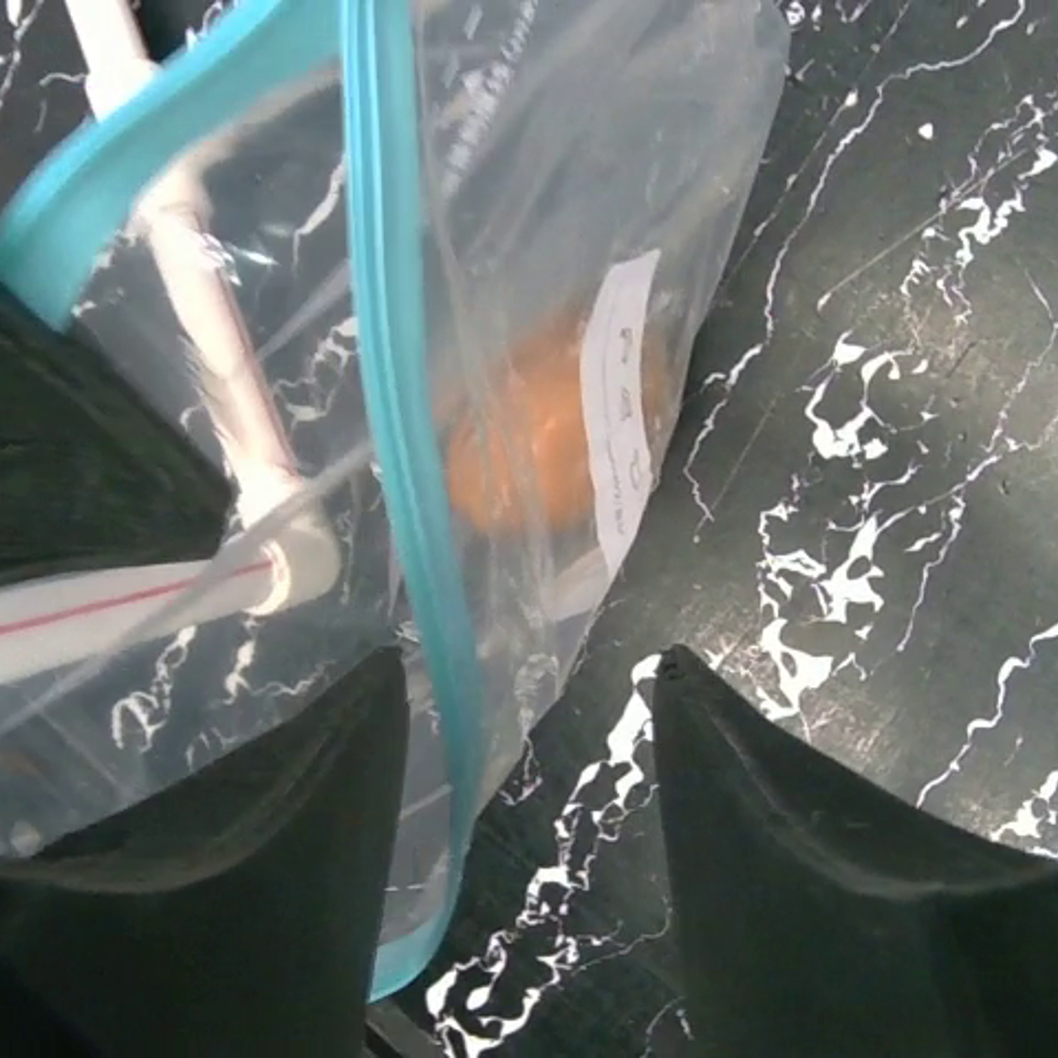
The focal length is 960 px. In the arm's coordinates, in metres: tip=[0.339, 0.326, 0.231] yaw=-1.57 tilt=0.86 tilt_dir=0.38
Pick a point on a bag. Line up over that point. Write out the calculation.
Bag: at (397, 287)
Where the gripper would land: (760, 541)
Offset right in the image ≈ -0.005 m
Offset up in the image ≈ 0.053 m
Image right, in the arm's axes = (cos(yaw), sin(yaw)) = (cos(-1.57), sin(-1.57)) = (0.001, -1.000)
Image up, in the arm's axes = (-sin(yaw), cos(yaw)) = (1.000, 0.001)
Move = offset right · image right + offset up · image up = -0.005 · (0.001, -1.000) + 0.053 · (1.000, 0.001) = (0.053, 0.005) m
Target = tip + move = (0.339, 0.326) + (0.053, 0.005) = (0.392, 0.331) m
Length of the move = √(0.053² + 0.005²) = 0.053 m
Lined up before the move (within 0.02 m)? 0.053 ≥ 0.02, so no
